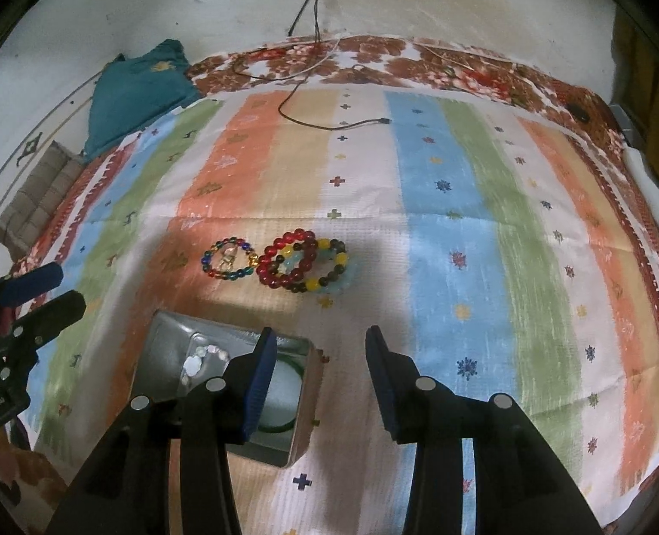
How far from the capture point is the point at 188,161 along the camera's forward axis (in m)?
0.397

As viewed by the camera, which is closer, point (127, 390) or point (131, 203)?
point (127, 390)

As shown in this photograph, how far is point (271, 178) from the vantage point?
1.151 feet

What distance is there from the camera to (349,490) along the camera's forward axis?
15.7 cm

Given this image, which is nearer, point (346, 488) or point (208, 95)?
point (346, 488)

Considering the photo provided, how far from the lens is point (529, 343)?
0.684ft

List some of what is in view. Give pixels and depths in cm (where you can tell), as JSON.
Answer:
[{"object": "black cable", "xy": [332, 128]}, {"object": "pale bead bracelet", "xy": [198, 360]}, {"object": "multicoloured bead bracelet", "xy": [229, 263]}, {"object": "green bangle", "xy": [289, 398]}, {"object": "open silver tin", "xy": [166, 334], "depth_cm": 19.6}, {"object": "teal cloth", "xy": [136, 90], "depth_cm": 51.3}]

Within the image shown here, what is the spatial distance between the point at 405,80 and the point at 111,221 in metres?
0.722

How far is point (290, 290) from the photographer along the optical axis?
0.865 ft

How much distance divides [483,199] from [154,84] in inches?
35.67

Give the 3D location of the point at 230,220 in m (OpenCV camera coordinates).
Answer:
(-0.125, -0.060, 0.316)

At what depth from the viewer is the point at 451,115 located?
43.1 cm

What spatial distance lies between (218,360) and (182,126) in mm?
551

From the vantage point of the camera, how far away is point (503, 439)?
0.049m

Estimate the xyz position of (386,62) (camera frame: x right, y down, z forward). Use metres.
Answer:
(0.161, -0.576, 0.562)

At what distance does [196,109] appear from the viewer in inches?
20.31

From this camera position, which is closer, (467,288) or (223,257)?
(467,288)

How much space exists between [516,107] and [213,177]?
74.7 cm
